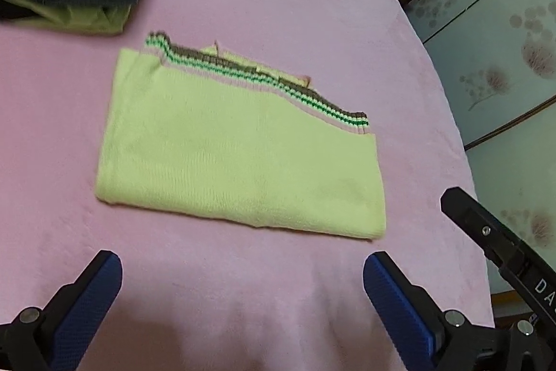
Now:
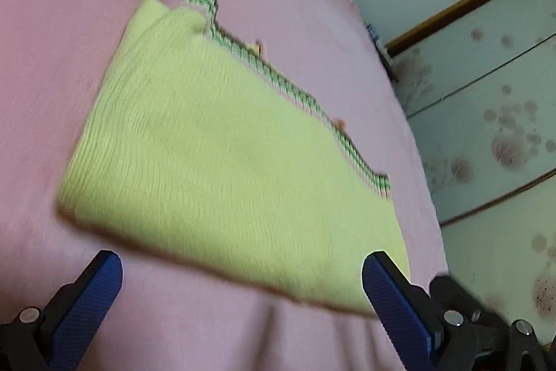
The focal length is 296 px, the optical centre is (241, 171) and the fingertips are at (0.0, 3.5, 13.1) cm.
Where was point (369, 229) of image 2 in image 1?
[345, 166]
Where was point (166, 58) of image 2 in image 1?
[135, 101]
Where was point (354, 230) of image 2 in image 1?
[325, 171]
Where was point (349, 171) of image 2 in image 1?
[315, 120]
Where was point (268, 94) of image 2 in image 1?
[218, 89]
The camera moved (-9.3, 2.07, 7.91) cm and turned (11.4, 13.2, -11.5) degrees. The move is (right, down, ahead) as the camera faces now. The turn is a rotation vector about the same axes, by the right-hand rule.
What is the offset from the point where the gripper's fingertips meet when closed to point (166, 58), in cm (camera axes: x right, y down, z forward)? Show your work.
Match in image 1: (135, 101)
Lens distortion: small
With the camera's turn undone = (135, 101) rotated by (-11.4, -13.2, 11.5) degrees = (68, 128)
Disparity in x = 68 - 166 = -98 px
Pixels from centre = 68 - 241 = -173 px
Depth = (focal length * move right - pixels from centre * move ahead) / disparity = (296 * (-9.3) - (-173) * 7.91) / (-98) = (-2752.8 - (-1368.43)) / (-98) = -1384.37 / (-98) = 14.1 cm
Right of the camera: about -3.9 cm
Down from the camera: about -5.8 cm
From the fingertips = (right, down, depth) - fingertips = (-3.9, -5.8, 14.1) - (0.0, 3.5, 13.1) = (-3.9, -9.3, 1.0) cm
Between the fingers? no
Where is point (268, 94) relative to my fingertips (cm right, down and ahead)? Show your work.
Match in image 1: (218, 89)
Lens distortion: small
With the camera's turn undone = (218, 89) rotated by (-11.4, -13.2, 11.5) degrees = (161, 138)
Disparity in x = 161 - 268 = -107 px
Pixels from centre = 161 - 241 = -80 px
Depth = (focal length * move right - pixels from centre * move ahead) / disparity = (296 * (-9.3) - (-80) * 7.91) / (-107) = (-2752.8 - (-632.8)) / (-107) = -2120 / (-107) = 19.8 cm
Right of the camera: about 1.9 cm
Down from the camera: about -5.3 cm
From the fingertips = (right, down, depth) - fingertips = (1.9, -5.3, 19.8) - (0.0, 3.5, 13.1) = (1.9, -8.8, 6.7) cm
Between the fingers? no
